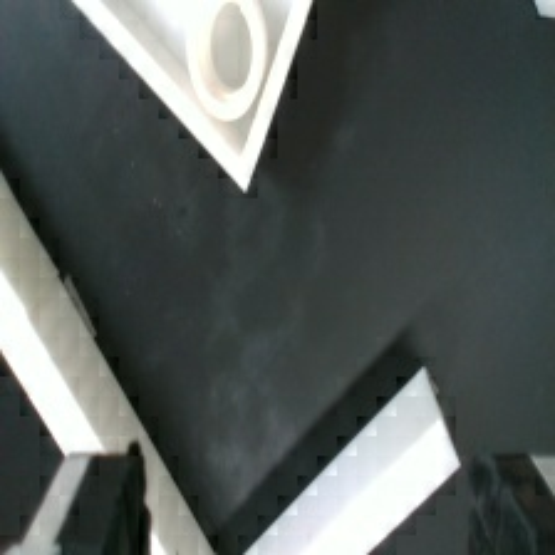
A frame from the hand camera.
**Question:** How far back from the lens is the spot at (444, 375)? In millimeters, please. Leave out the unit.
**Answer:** 225

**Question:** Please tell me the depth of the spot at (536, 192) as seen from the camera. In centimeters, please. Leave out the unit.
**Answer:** 20.2

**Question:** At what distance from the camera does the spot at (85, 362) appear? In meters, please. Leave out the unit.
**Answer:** 0.218

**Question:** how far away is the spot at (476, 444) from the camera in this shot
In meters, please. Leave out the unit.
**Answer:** 0.234

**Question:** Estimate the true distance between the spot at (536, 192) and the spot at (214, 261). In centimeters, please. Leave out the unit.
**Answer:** 17.0

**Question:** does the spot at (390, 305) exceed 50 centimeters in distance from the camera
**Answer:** Nope.

